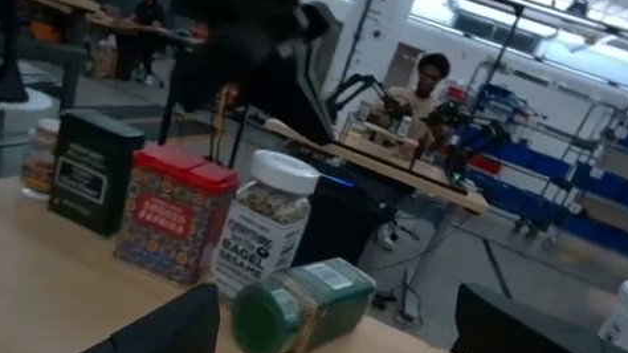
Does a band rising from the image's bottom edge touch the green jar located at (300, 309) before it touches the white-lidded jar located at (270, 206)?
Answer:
yes
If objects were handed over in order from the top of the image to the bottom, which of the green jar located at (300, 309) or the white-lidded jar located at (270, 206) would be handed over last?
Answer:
the green jar
